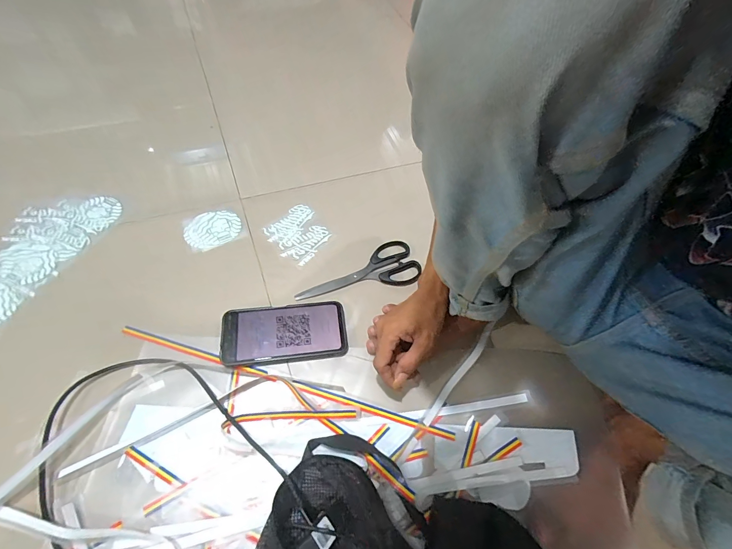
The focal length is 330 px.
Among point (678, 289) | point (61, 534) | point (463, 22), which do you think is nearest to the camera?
point (463, 22)

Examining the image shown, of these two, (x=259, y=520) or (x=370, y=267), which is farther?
(x=370, y=267)

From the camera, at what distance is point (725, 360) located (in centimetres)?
25.7

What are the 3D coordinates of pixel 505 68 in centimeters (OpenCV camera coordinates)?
(4.9, -7.2, 11.5)

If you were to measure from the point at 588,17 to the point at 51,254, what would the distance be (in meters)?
0.699

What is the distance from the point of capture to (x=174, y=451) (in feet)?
1.280

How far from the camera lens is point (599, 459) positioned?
378 millimetres

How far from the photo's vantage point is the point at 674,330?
28.5cm

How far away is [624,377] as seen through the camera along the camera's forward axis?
0.337 m

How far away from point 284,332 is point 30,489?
316mm

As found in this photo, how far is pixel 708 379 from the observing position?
0.868 ft

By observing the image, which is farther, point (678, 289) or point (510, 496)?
point (510, 496)

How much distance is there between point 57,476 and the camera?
14.47 inches

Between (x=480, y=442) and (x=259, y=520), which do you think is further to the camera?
(x=480, y=442)

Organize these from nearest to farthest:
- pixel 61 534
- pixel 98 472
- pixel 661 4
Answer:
pixel 661 4
pixel 61 534
pixel 98 472

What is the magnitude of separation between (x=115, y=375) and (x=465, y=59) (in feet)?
1.703

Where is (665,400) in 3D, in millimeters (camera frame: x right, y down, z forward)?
(276, 116, 304)

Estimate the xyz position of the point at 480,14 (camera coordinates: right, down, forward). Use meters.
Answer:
(0.040, -0.091, 0.115)

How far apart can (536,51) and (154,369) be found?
1.650ft

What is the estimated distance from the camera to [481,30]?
0.116 metres

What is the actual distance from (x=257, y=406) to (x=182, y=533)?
140 mm

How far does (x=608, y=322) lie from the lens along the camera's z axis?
1.071 ft

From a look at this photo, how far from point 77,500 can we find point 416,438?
0.387 m
